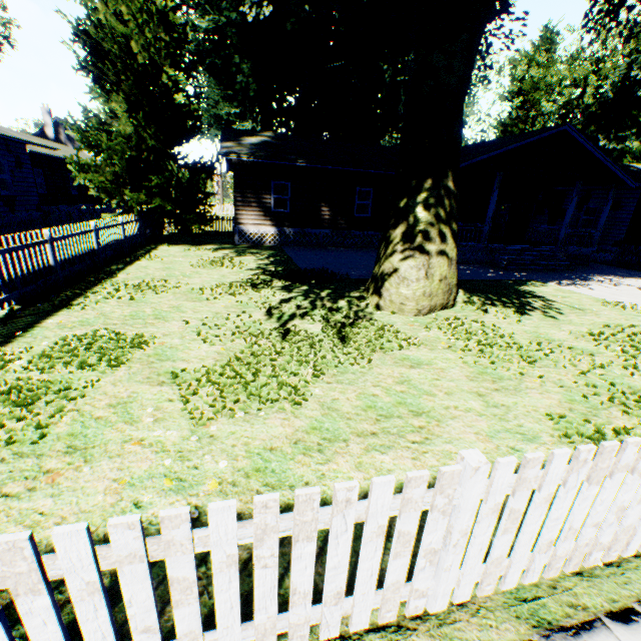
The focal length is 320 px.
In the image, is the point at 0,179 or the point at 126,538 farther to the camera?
the point at 0,179

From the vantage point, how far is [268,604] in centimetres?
173

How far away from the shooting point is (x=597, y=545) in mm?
2395

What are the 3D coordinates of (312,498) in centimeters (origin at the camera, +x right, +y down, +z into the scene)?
(-4, 85, 153)

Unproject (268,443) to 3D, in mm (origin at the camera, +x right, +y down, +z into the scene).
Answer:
(-583, 1388, 3625)

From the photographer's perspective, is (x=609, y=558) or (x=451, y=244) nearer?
(x=609, y=558)

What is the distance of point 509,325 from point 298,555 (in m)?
8.10

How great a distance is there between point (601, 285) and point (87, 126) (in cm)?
2349

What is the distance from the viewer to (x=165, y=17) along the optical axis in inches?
531

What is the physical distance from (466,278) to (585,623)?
1251 centimetres

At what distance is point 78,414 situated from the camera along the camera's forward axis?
153 inches

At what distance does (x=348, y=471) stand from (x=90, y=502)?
235cm

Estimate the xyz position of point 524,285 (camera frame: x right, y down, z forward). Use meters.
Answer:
(8.05, -1.36, 12.66)

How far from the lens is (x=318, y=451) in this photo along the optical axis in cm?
356

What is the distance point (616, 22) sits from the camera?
12.9m

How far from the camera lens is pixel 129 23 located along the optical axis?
12812mm

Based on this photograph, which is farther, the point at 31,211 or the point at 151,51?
the point at 31,211

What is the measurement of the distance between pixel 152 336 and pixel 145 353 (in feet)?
2.26

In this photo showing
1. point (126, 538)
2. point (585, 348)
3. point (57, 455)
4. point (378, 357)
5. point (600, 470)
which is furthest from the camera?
point (585, 348)

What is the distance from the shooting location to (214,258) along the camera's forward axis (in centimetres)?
1398

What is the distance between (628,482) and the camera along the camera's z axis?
7.16 feet

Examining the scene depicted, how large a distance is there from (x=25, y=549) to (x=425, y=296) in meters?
8.00

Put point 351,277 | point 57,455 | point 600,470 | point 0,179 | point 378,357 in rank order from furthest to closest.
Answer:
point 0,179 → point 351,277 → point 378,357 → point 57,455 → point 600,470
